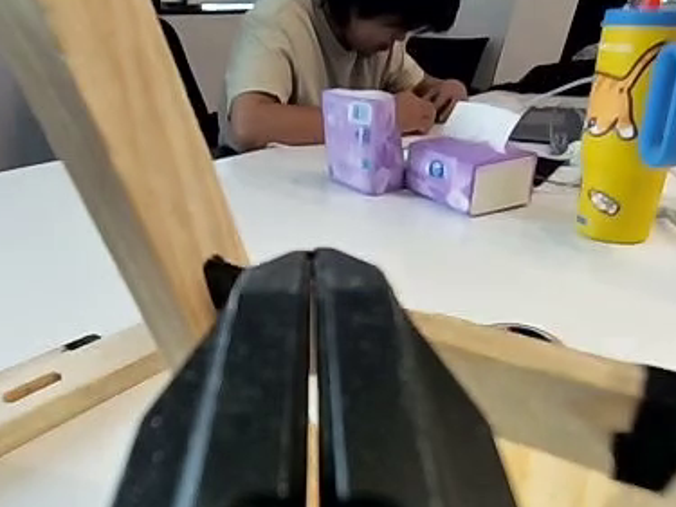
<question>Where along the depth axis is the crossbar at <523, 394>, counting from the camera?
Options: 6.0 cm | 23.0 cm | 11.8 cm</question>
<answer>11.8 cm</answer>
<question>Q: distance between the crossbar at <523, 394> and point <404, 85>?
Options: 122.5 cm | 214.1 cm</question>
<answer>122.5 cm</answer>
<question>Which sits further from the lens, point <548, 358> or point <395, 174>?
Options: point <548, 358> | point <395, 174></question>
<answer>point <395, 174></answer>
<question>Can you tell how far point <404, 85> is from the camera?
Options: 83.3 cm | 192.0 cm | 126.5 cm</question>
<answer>126.5 cm</answer>
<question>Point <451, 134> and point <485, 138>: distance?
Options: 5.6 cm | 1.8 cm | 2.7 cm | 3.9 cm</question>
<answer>5.6 cm</answer>
